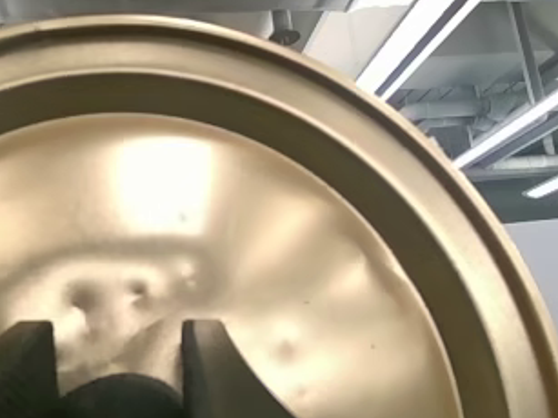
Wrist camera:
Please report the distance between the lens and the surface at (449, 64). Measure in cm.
The depth is 341cm.

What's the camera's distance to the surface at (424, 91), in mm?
Its depth is about 3652mm.

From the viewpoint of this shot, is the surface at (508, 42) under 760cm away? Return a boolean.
true

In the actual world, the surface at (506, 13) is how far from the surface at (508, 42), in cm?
Close to 14cm.

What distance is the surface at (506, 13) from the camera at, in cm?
It's 319cm away.

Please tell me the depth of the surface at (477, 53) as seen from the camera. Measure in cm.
About 327cm.

